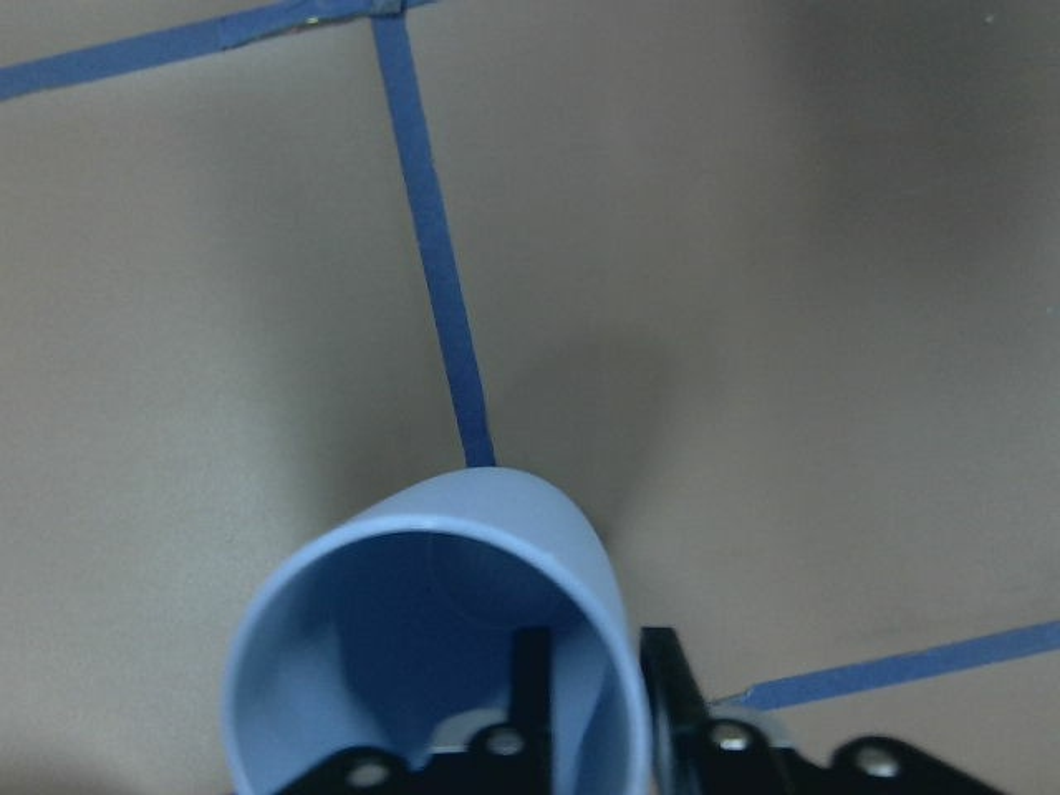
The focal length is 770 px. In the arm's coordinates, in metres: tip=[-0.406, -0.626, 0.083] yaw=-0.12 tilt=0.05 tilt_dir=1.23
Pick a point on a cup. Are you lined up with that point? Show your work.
Cup: at (373, 638)
Spot straight below the gripper: (594, 675)
Error right in the picture ≈ -0.051 m
Error up in the picture ≈ -0.002 m
Picture right, in the arm's axes = (cos(yaw), sin(yaw)) = (cos(-0.12), sin(-0.12)) = (0.993, -0.120)
Picture up, in the arm's axes = (-sin(yaw), cos(yaw)) = (0.120, 0.993)
Move = error right · picture right + error up · picture up = -0.051 · (0.993, -0.120) + (-0.002) · (0.120, 0.993) = (-0.051, 0.004) m
Goal = tip + move = (-0.406, -0.626) + (-0.051, 0.004) = (-0.457, -0.622) m
Distance to move = √((-0.051)² + 0.004²) = 0.051 m
Lined up (within 0.02 m)? 0.051 ≥ 0.02, so no
